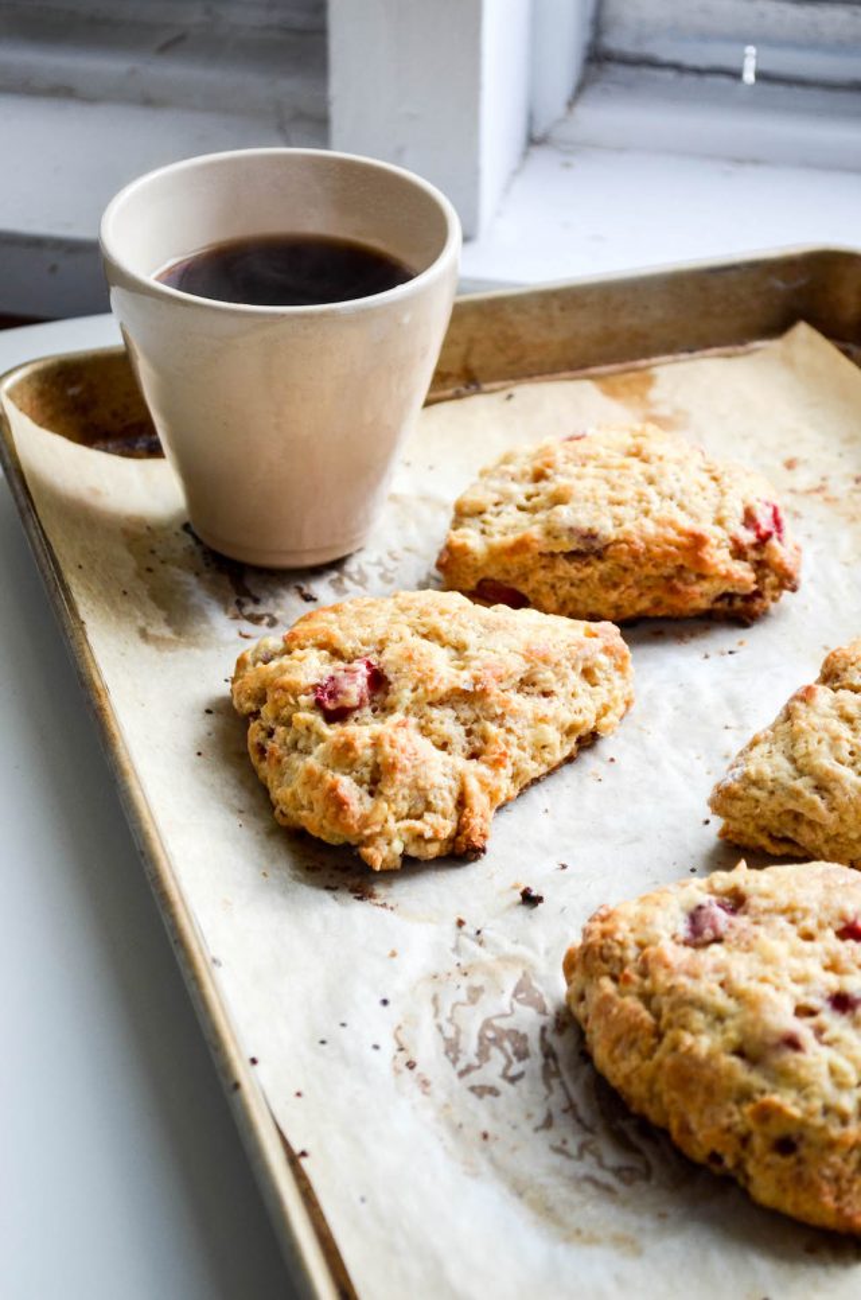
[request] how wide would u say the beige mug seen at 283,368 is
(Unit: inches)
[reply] 3 inches
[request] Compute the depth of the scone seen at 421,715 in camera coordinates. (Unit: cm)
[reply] 52 centimetres
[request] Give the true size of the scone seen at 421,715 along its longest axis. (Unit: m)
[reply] 0.09 metres
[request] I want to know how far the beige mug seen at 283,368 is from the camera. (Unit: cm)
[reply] 54 centimetres
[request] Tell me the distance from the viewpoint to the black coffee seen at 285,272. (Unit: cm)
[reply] 58 centimetres
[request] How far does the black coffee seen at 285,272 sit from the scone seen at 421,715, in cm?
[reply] 13 centimetres
